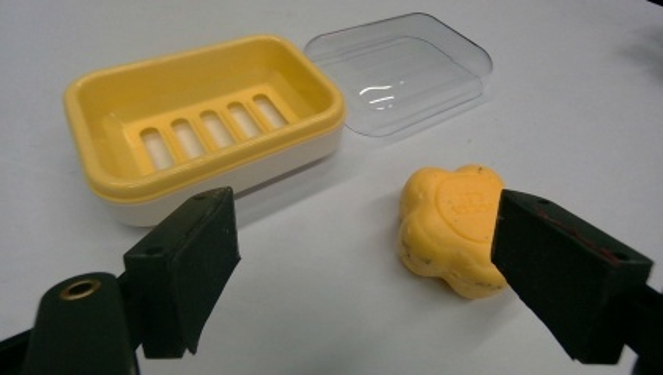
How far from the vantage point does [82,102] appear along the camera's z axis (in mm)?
170

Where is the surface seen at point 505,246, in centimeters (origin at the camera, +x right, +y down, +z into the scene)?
(4.6, 1.5, 9.0)

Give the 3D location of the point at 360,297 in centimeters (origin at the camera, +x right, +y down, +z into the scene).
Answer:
(1.3, 5.0, 15.6)

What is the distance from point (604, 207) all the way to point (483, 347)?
0.128 metres

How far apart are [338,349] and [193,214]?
0.094 meters

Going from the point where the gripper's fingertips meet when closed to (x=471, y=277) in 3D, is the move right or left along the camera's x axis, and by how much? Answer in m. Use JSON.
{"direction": "right", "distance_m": 0.048}

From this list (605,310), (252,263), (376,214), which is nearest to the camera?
(605,310)

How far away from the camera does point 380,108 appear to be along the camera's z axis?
240 millimetres

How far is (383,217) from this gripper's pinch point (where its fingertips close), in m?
0.073

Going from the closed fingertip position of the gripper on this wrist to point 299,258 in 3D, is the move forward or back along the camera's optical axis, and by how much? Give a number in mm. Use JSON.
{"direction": "forward", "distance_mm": 52}

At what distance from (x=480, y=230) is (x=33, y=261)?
199mm

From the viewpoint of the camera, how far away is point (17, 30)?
10.17 inches

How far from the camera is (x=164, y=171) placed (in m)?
0.144

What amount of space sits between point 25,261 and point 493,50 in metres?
0.362

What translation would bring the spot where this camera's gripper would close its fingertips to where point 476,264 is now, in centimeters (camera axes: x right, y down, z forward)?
(4.9, 2.4, 2.4)

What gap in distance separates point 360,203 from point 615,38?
35.7 centimetres

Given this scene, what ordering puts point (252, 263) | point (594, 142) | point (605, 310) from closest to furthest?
1. point (605, 310)
2. point (252, 263)
3. point (594, 142)

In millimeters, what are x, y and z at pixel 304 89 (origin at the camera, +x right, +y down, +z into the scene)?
(-17, -60, 209)

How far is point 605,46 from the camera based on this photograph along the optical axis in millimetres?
335

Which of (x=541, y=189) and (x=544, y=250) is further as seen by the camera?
(x=541, y=189)

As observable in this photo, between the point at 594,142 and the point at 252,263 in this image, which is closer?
the point at 252,263

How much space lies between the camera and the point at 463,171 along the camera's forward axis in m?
0.166

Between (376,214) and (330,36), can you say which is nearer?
(376,214)

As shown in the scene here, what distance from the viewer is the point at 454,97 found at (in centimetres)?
25.7

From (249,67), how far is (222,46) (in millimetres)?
22

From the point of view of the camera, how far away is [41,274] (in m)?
0.149

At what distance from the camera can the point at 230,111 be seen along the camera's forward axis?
216 mm
